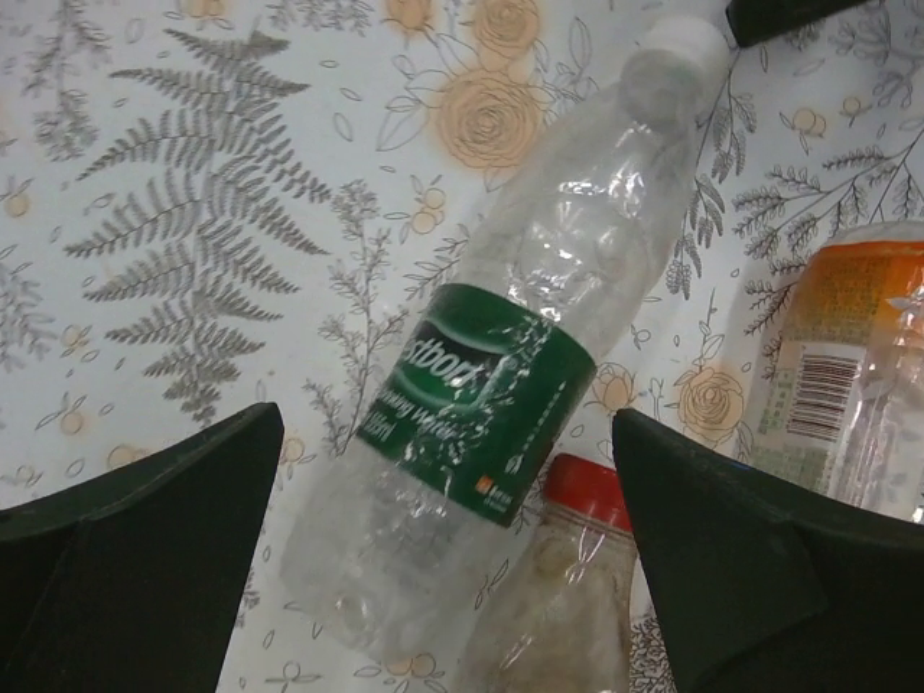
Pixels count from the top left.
Are the gripper and the whitish bottle cap at <695, 39> aligned to within 47 millimeters?

nope

Going 200 millimeters along the direction the fingers point: short of the whitish bottle cap at <695, 39> still?

nope

